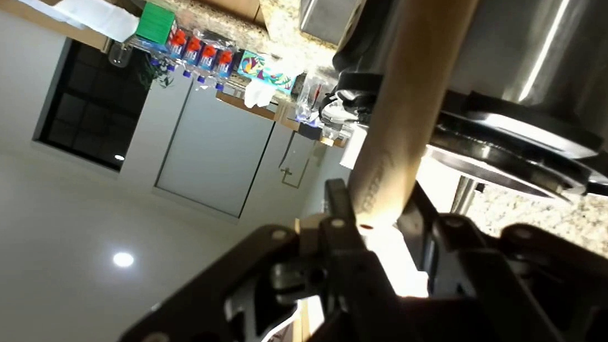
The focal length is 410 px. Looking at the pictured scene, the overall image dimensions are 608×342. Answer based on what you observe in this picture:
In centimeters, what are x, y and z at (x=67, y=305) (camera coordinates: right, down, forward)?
(-261.8, 149.3, 450.0)

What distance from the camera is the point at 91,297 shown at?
4595 millimetres

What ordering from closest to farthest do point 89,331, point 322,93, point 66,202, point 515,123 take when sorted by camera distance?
point 515,123, point 322,93, point 89,331, point 66,202

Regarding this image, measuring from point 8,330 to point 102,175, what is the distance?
1.957 meters

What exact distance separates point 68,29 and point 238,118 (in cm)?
213.1

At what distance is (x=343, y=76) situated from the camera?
33.8 cm

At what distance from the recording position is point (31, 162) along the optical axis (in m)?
5.021

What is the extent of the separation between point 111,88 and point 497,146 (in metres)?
5.545

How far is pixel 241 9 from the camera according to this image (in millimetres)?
1264

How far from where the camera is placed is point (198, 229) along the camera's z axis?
5.281 meters

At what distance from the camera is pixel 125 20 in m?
4.185

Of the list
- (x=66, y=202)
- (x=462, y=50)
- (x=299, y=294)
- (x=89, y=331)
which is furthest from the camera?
(x=66, y=202)

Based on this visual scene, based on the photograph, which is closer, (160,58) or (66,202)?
(160,58)

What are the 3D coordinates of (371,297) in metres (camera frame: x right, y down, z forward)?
(0.015, 0.027, 0.088)

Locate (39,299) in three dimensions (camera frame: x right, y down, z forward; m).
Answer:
(-2.895, 1.401, 4.443)

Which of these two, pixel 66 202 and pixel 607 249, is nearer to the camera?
pixel 607 249

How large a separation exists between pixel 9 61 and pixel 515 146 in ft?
19.345

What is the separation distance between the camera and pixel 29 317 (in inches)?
171.48

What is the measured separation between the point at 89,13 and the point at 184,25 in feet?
9.292

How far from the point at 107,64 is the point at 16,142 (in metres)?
1.442

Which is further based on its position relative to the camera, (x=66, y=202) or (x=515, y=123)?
(x=66, y=202)

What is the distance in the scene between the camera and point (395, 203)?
15.3 cm

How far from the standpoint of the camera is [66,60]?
16.208 ft
